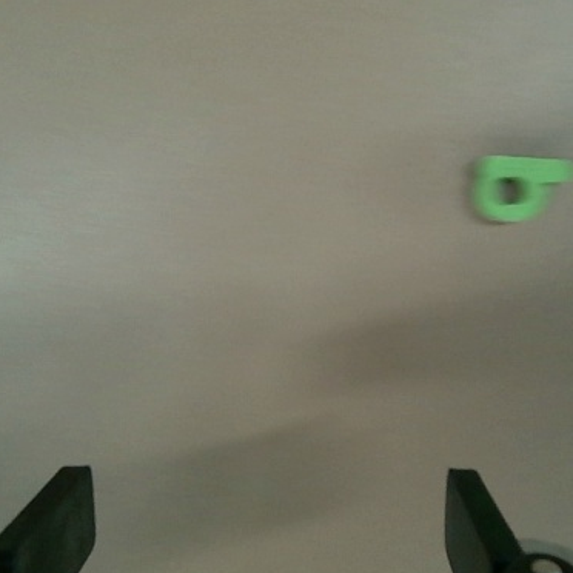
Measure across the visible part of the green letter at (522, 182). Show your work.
Real size ≈ 2.4 cm
Edges: (522, 156), (522, 221)
Size in pixels = 221 - 156 = 65 px
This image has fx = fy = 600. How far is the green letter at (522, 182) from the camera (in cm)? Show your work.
Depth = focal length × real size / size in pixels = 600 × 2.4 / 65 = 22.2 cm
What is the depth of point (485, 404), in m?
0.241
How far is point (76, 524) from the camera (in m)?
0.140
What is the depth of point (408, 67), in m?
0.222
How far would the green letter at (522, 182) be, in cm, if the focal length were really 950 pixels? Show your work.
Depth = focal length × real size / size in pixels = 950 × 2.4 / 65 = 35.1 cm
